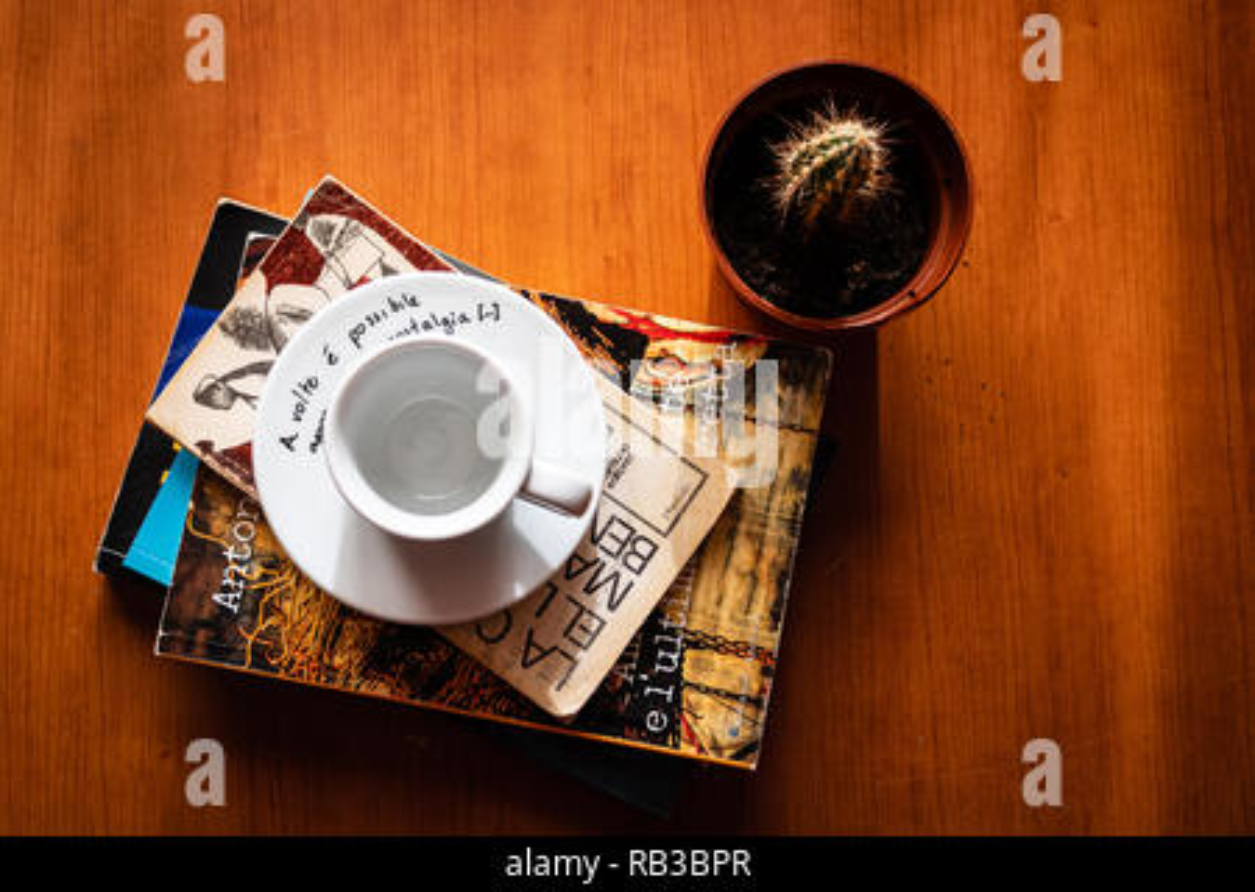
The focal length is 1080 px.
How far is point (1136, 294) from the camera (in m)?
0.413
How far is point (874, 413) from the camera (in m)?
0.410
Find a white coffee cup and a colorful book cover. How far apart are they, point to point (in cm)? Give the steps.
White coffee cup: pixel (439, 441), depth ≈ 35.0 cm
Colorful book cover: pixel (676, 639), depth ≈ 38.6 cm
Difference in the image plane ≈ 10.6 cm
Depth difference = 38.6 - 35.0 = 3.6 cm
Total distance = √(difference in the image plane² + depth difference²) = √(10.6² + 3.6²) = 11.2 cm
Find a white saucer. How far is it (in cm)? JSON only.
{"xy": [366, 544], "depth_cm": 34.8}
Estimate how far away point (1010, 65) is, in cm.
40.9
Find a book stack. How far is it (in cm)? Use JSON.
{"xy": [528, 648], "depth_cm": 37.6}
